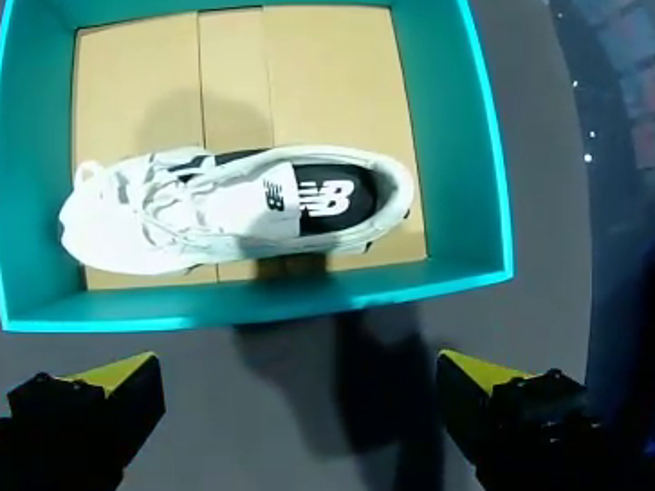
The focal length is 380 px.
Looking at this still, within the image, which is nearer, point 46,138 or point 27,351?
point 46,138

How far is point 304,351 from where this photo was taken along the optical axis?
0.374 m

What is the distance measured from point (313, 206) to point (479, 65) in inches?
6.95

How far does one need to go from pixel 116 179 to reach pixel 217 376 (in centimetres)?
21.3

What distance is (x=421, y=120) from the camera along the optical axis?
1.181 ft

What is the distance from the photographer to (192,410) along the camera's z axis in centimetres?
35.5

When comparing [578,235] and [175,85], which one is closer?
[175,85]

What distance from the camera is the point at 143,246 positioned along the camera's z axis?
0.261 meters

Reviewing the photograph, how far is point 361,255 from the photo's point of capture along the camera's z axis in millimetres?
376

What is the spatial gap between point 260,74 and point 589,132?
45.8cm

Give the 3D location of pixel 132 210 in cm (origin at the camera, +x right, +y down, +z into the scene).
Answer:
(-14.1, -2.5, 25.2)

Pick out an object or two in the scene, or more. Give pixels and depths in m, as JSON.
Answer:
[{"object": "white shoe", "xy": [235, 204], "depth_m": 0.261}]

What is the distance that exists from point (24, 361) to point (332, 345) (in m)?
0.349

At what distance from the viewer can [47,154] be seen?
268 millimetres

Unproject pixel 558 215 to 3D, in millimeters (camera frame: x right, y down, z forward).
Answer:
(301, -34, 431)

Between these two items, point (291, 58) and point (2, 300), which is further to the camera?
point (291, 58)

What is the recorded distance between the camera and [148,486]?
348mm

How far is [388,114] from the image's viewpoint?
1.234ft
